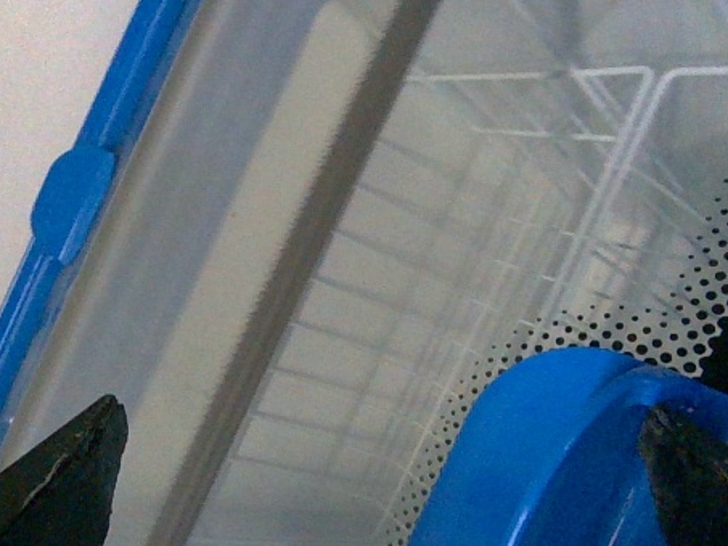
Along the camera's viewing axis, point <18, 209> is 0.44m out.
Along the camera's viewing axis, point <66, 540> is 0.08m out.
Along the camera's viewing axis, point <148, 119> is 0.39m out.
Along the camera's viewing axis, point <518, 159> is 0.52m out.
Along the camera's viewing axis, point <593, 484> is 0.10m out.
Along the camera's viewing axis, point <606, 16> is 0.32m out.
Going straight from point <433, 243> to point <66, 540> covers 0.49m.
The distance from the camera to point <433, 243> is 0.56m.
